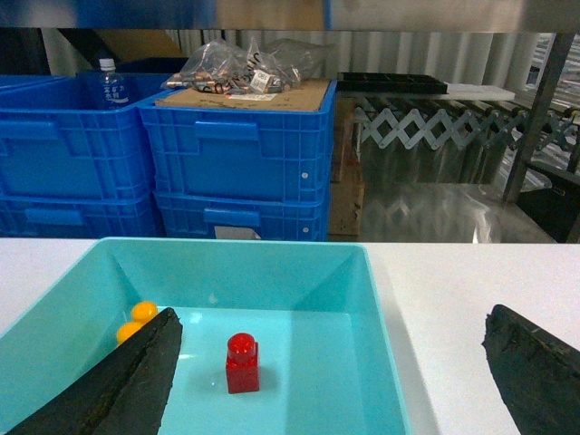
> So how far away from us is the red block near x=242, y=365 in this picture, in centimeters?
approx. 34.6 centimeters
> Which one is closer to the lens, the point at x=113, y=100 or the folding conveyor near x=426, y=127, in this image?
the point at x=113, y=100
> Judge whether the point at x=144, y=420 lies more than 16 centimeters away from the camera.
no
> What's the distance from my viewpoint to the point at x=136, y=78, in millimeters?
approx. 928 millimeters
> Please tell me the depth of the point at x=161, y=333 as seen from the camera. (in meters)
approx. 0.084 meters
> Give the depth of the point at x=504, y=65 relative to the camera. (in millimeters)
approx. 1948 millimeters
